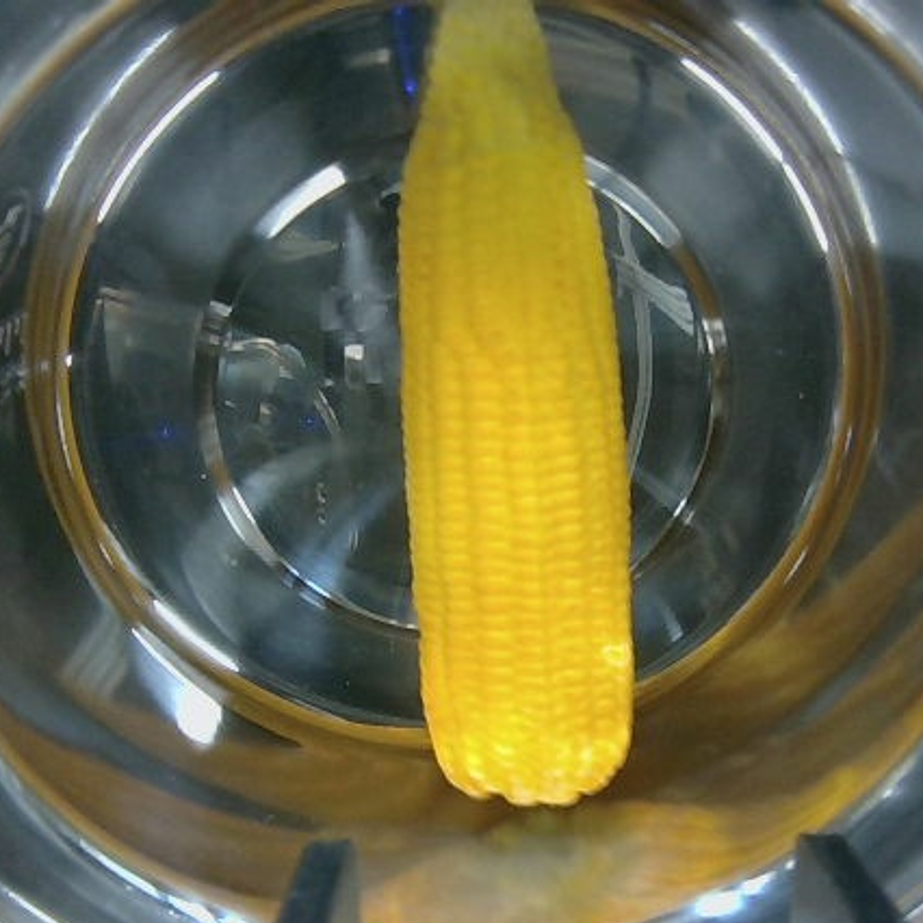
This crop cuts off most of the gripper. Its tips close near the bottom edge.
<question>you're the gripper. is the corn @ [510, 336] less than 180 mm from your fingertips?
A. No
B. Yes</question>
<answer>B</answer>
